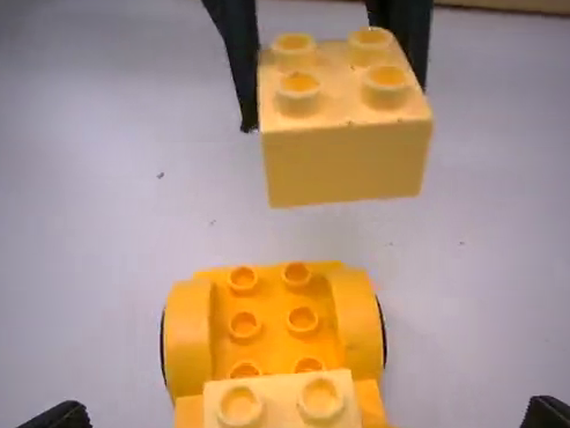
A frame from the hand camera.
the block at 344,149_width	3.2 cm
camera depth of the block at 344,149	8.5 cm
